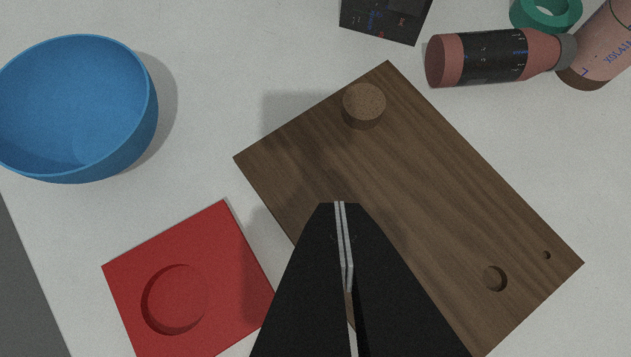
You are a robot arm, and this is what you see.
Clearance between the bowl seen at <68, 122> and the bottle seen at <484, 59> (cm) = 21.9
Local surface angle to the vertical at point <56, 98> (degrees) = 31
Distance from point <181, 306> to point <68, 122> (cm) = 17.5
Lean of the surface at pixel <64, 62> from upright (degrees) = 15
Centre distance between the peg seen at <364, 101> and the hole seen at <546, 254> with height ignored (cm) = 17.2
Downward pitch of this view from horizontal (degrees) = 70
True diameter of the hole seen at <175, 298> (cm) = 4.6
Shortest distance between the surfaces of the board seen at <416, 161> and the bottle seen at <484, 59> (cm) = 1.3
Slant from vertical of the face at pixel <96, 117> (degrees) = 90
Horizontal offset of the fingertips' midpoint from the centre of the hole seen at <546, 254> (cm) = 15.7
